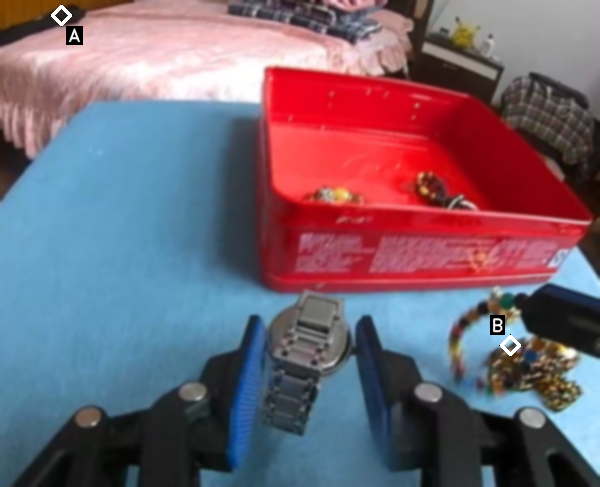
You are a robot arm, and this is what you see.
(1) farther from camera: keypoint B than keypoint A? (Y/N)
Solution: N
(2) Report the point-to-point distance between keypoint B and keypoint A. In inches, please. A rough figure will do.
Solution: around 78 in
